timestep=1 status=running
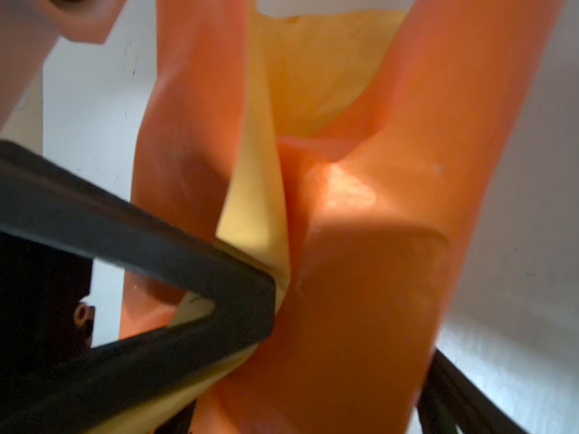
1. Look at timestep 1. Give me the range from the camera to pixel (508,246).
96 millimeters.
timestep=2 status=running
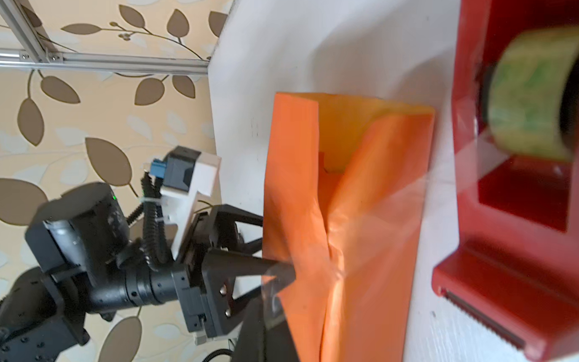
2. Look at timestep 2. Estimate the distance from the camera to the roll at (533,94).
94 millimeters.
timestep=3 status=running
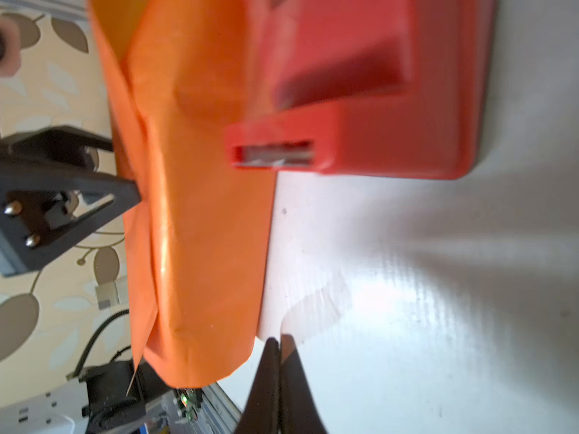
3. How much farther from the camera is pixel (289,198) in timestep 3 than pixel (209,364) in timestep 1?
88 millimeters.
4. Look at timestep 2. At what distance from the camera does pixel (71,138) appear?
669 millimeters.
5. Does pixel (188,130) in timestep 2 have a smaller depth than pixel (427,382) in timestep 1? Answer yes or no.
No.
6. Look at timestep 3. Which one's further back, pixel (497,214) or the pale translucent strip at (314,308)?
The pale translucent strip at (314,308).
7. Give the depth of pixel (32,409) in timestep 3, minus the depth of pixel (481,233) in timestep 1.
210 millimeters.
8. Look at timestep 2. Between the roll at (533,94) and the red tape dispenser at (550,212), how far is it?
54 millimeters.
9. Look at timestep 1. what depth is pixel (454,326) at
109 millimeters.
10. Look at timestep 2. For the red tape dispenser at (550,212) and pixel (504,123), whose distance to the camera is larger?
The red tape dispenser at (550,212).
